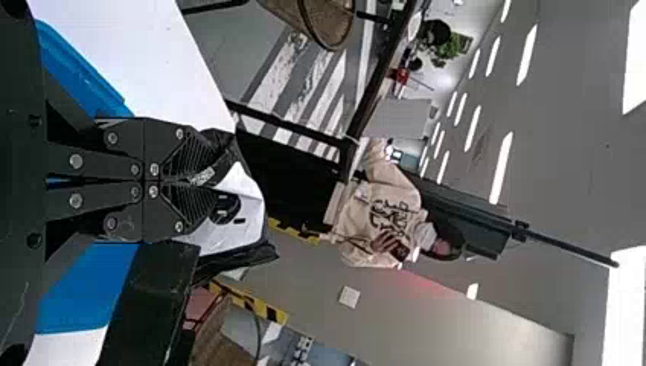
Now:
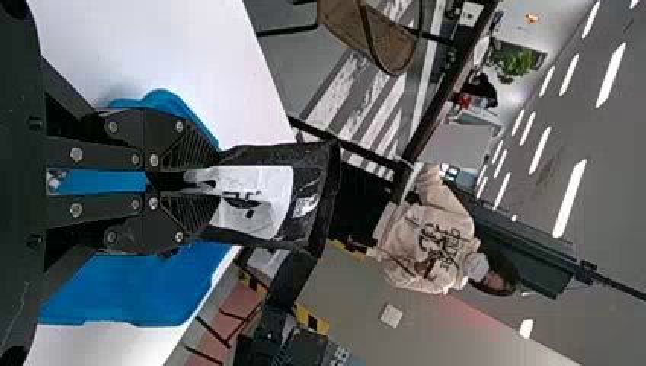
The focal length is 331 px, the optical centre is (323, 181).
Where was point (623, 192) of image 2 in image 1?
[544, 160]
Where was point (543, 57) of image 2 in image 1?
[469, 41]
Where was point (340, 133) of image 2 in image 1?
[284, 118]
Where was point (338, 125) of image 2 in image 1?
[282, 112]
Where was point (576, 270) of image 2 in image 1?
[512, 230]
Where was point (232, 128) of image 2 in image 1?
[148, 92]
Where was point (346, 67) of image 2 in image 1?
[284, 51]
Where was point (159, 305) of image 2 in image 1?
[71, 305]
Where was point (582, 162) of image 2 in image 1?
[510, 134]
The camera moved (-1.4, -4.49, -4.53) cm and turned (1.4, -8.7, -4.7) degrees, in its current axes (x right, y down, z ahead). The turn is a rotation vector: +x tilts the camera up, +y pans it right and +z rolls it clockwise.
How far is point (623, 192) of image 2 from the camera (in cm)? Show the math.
Match in image 1: (544, 160)
Lens distortion: small
With the camera's turn undone = (544, 160) rotated by (-1.4, 8.7, 4.7) degrees = (626, 189)
Parallax in x = 626 − 623 = 3 px, too small to triangulate
Depth ≈ 339.0 cm
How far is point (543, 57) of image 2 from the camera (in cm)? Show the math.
Match in image 1: (469, 41)
Lens distortion: small
With the camera's turn undone = (469, 41) rotated by (-1.4, 8.7, 4.7) degrees = (544, 54)
Parallax in y = 54 − 57 = -3 px, too small to triangulate
Depth ≈ 789.3 cm
